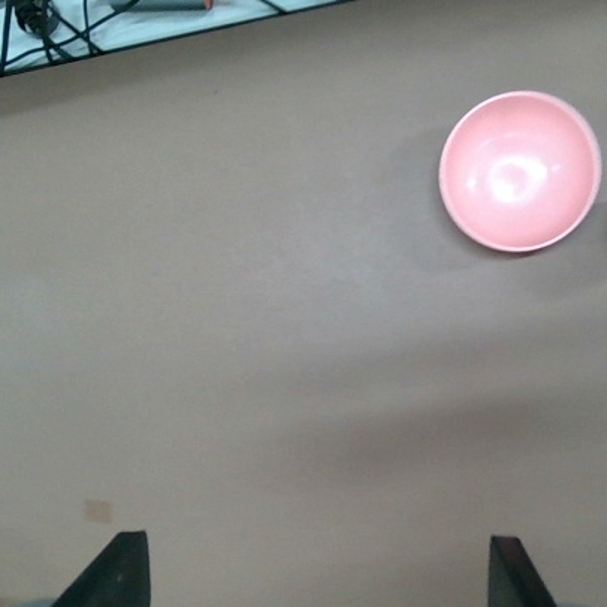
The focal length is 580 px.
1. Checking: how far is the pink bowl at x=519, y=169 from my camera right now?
54 cm
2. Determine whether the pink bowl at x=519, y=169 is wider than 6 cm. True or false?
true
